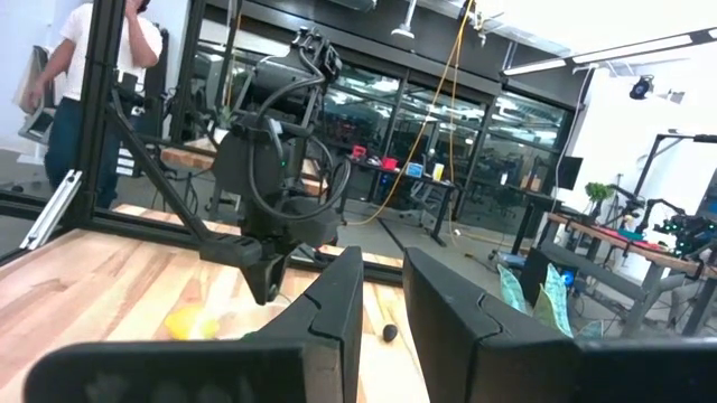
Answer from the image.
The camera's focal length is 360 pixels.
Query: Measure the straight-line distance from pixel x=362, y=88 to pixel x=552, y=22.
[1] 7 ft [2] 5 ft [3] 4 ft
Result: [1]
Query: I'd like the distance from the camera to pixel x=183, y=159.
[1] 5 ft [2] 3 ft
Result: [1]
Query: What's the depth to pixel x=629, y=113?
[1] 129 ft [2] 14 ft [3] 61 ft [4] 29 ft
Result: [2]
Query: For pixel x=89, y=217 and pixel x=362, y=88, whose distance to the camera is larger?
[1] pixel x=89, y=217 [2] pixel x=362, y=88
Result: [2]
